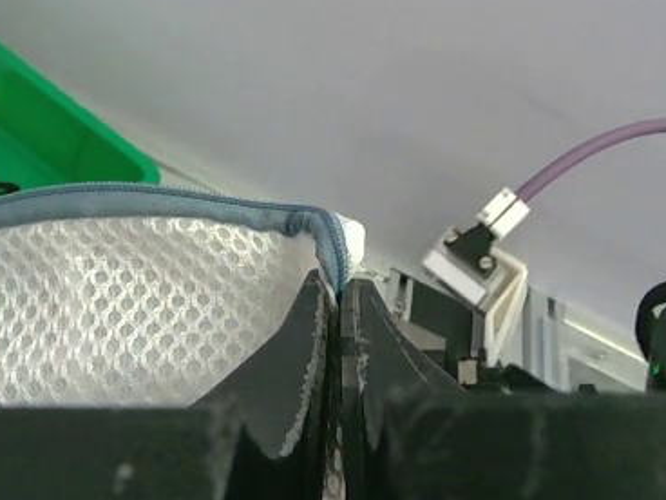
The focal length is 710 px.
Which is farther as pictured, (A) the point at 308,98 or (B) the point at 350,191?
(B) the point at 350,191

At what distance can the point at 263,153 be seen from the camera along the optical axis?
63.1cm

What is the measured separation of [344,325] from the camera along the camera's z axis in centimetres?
11.2

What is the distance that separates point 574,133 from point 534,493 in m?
0.571

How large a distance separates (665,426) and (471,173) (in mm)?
589

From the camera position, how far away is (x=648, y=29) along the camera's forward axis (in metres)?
0.490

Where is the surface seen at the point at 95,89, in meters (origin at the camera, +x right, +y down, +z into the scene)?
(-0.207, -0.140, 0.615)

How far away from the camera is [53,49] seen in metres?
0.595

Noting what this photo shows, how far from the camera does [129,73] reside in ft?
1.961

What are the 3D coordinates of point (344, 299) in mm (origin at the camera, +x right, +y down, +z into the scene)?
(2, 9, 125)

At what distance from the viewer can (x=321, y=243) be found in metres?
0.148

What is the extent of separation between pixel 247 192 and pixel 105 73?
6.42 inches

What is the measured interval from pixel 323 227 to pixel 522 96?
0.442 meters

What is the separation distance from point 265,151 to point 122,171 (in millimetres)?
171

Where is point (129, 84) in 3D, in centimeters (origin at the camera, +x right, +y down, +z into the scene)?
(-17.4, -14.2, 60.5)

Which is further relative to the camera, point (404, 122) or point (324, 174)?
point (324, 174)

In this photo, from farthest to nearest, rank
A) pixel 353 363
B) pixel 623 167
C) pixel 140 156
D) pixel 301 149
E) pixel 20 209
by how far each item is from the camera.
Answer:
1. pixel 301 149
2. pixel 623 167
3. pixel 140 156
4. pixel 20 209
5. pixel 353 363

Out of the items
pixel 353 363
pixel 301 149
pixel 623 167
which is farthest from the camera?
pixel 301 149

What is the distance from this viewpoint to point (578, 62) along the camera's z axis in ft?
1.699

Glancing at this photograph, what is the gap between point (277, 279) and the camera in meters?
0.154

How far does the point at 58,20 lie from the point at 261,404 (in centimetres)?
57.7

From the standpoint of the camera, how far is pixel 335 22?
0.532 metres

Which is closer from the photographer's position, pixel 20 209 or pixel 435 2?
pixel 20 209
